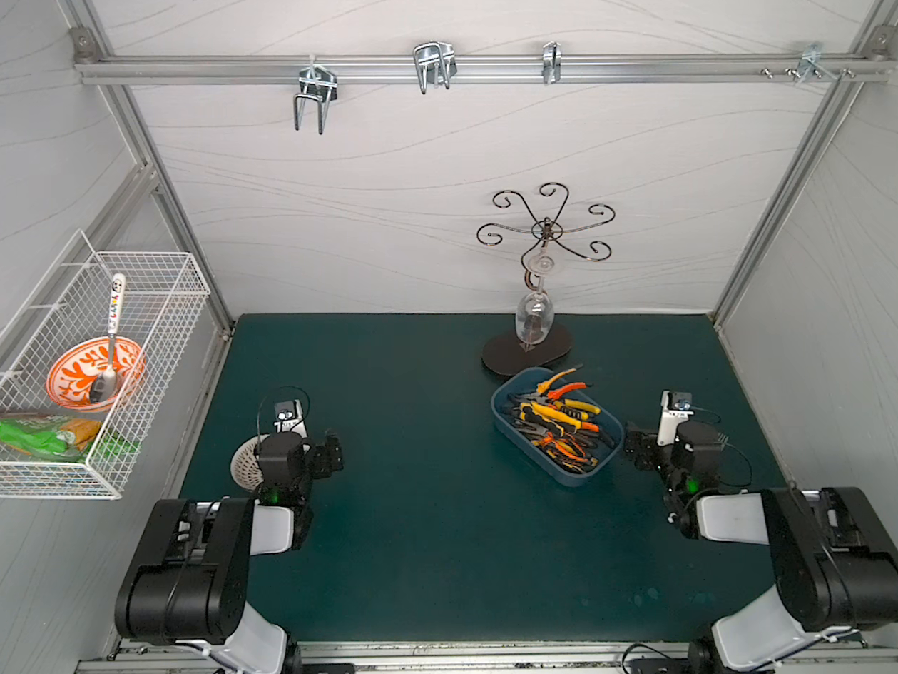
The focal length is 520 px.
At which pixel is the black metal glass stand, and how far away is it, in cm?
(504, 358), 115.2 cm
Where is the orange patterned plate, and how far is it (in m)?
(70, 376), 0.685 m
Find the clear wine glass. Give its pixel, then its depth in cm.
(533, 315), 100.9 cm
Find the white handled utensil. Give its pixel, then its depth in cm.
(111, 376), 68.4 cm
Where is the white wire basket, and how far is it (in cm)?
(70, 392), 67.7 cm
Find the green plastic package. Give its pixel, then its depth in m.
(78, 438), 0.570 m
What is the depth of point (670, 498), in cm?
76.8
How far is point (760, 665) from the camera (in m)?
0.610
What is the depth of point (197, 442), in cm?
102.8
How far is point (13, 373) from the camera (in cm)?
62.7
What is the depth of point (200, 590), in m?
0.455
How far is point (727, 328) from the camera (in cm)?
127.7
